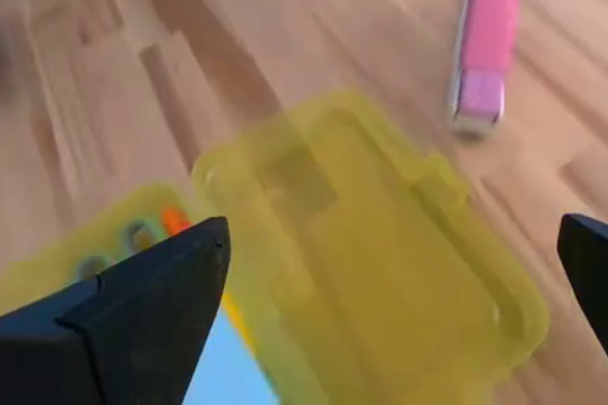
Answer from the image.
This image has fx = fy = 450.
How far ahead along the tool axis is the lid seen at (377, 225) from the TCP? 6.8 in.
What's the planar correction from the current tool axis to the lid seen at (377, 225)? Right 0.1 in; down 3.7 in.
